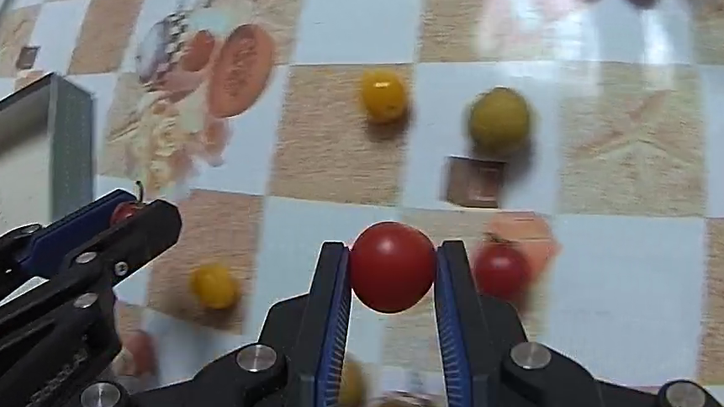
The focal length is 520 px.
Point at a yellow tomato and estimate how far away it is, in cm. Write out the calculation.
Pixel: (382, 94)
Endpoints: (358, 99), (410, 99)
Size in pixels = 410 - 358 = 52 px
True size ≈ 2.2 cm
Distance = focal length * true size / size in pixels = 520 * 2.2 / 52 = 22.0 cm
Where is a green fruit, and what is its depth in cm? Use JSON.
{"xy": [499, 121], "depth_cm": 18.9}
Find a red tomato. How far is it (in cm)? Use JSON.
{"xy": [391, 265], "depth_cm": 11.0}
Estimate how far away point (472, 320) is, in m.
0.085
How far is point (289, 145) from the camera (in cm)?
23.8
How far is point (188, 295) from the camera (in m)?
0.228
